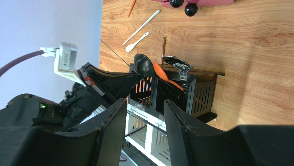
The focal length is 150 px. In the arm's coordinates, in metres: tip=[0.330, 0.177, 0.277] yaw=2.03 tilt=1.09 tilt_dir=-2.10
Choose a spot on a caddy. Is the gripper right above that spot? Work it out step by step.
Caddy: pixel (204, 93)
Going straight down, the gripper lands at: (232, 85)
Gap right in the picture ≈ -0.033 m
Gap up in the picture ≈ -0.014 m
Picture right, in the arm's axes = (cos(yaw), sin(yaw)) = (cos(2.03), sin(2.03)) = (-0.443, 0.896)
Picture up, in the arm's axes = (-sin(yaw), cos(yaw)) = (-0.896, -0.443)
Move = gap right × picture right + gap up × picture up = -0.033 × (-0.443, 0.896) + (-0.014) × (-0.896, -0.443) = (0.027, -0.023) m
Target = tip + move = (0.330, 0.177) + (0.027, -0.023) = (0.357, 0.154) m
Length of the move = √(0.027² + (-0.023)²) = 0.035 m
Lined up (within 0.02 m)? 0.035 ≥ 0.02, so no
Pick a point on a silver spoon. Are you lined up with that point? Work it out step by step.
Silver spoon: pixel (177, 65)
Going straight down, the gripper lands at: (232, 85)
Gap right in the picture ≈ -0.016 m
Gap up in the picture ≈ 0.038 m
Picture right, in the arm's axes = (cos(yaw), sin(yaw)) = (cos(2.03), sin(2.03)) = (-0.443, 0.896)
Picture up, in the arm's axes = (-sin(yaw), cos(yaw)) = (-0.896, -0.443)
Move = gap right × picture right + gap up × picture up = -0.016 × (-0.443, 0.896) + 0.038 × (-0.896, -0.443) = (-0.027, -0.031) m
Target = tip + move = (0.330, 0.177) + (-0.027, -0.031) = (0.303, 0.146) m
Length of the move = √((-0.027)² + (-0.031)²) = 0.041 m
Lined up (within 0.02 m)? 0.041 ≥ 0.02, so no
